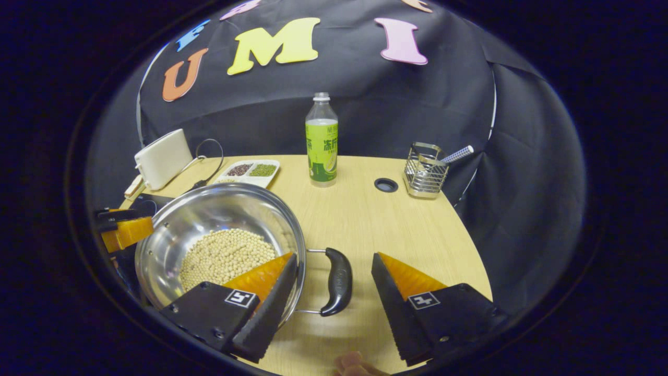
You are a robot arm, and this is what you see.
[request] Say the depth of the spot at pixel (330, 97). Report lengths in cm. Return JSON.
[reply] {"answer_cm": 48.5}
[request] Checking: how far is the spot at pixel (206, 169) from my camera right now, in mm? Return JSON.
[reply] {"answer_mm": 434}
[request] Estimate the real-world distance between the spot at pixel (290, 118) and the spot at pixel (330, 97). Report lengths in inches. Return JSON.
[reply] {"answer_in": 6.4}
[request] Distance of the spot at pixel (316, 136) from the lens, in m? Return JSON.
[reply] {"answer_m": 0.293}
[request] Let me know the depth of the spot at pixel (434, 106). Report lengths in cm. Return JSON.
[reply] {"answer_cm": 46.4}
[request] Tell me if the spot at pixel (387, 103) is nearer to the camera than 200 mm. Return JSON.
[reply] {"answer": false}
